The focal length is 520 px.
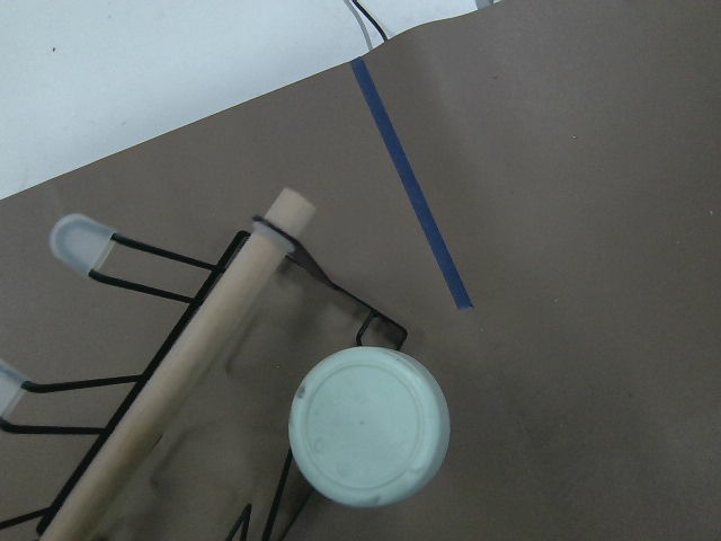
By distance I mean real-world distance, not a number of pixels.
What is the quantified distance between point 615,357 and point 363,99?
0.818ft

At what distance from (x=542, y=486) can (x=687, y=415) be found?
4.27 inches

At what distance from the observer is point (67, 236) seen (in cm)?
21.2

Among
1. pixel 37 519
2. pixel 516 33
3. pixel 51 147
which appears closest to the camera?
pixel 37 519

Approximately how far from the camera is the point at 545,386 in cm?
34.8

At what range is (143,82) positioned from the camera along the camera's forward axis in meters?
0.480

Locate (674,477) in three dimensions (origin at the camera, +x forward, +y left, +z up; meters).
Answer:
(0.340, -0.204, -0.133)

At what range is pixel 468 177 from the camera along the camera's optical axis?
36.8cm

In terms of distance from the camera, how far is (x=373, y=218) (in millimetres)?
364

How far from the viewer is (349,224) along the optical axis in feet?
1.193

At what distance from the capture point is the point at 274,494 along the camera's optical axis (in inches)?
13.17

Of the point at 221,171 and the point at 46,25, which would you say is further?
the point at 46,25

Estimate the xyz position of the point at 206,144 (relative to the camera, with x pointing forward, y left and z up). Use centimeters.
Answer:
(37.2, 10.9, 9.1)

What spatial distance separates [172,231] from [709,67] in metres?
0.403

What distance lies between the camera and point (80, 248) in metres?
0.210

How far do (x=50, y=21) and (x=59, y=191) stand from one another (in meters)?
0.232

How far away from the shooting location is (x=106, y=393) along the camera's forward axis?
345mm

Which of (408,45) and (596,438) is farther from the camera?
(408,45)

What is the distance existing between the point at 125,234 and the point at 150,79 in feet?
0.641

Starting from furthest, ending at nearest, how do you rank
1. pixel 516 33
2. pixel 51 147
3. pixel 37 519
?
1. pixel 51 147
2. pixel 516 33
3. pixel 37 519

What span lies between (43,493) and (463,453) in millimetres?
272

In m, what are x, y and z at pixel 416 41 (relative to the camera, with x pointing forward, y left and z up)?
(0.382, -0.040, 0.170)

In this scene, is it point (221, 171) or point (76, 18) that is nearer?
point (221, 171)
